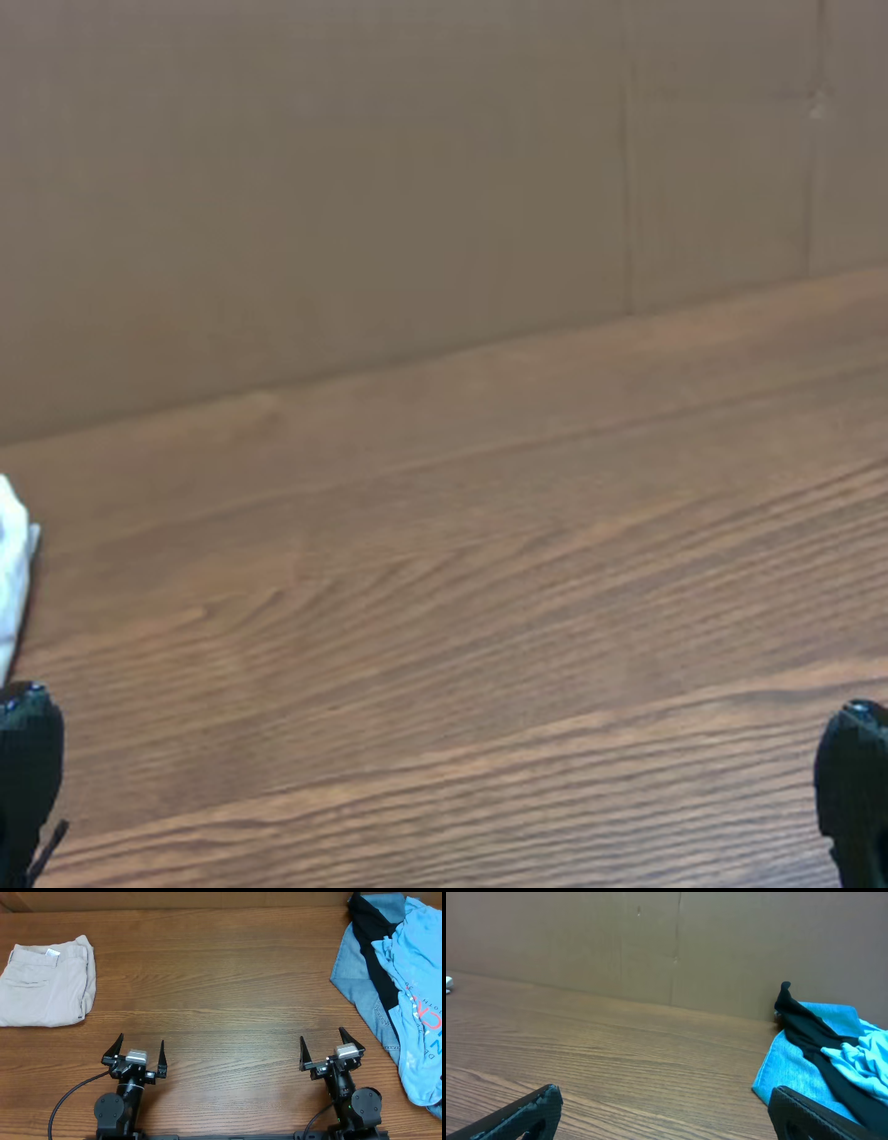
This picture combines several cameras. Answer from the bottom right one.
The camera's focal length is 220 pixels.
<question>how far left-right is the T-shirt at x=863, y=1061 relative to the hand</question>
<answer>right: 13.3 inches</answer>
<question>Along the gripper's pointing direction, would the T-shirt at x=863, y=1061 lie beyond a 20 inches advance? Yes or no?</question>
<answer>no</answer>
